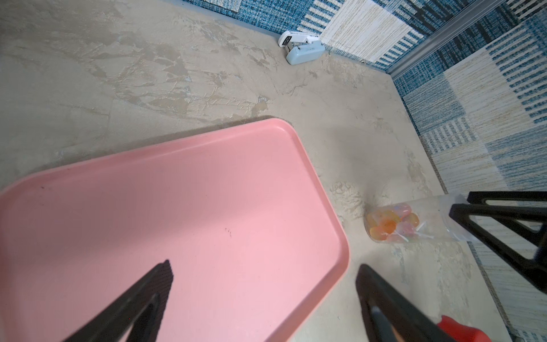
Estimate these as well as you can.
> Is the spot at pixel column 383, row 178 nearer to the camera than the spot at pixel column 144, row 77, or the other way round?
When the spot at pixel column 144, row 77 and the spot at pixel column 383, row 178 are compared by distance to the camera, the closer is the spot at pixel column 144, row 77.
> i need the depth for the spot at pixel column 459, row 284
The camera sees the spot at pixel column 459, row 284 at a depth of 39.4 centimeters.
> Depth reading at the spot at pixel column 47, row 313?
The spot at pixel column 47, row 313 has a depth from the camera of 13.0 centimeters.
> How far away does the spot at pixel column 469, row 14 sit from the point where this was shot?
The camera's distance to the spot at pixel column 469, row 14 comes out to 48.7 centimeters.
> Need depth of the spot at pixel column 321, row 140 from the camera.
The z-distance from the camera to the spot at pixel column 321, row 140 is 34.0 centimeters.
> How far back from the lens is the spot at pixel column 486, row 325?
The spot at pixel column 486, row 325 has a depth from the camera of 39.1 centimeters.
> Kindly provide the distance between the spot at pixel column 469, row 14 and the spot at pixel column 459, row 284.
Straight-line distance, the spot at pixel column 469, row 14 to the spot at pixel column 459, row 284: 60.8 centimeters.
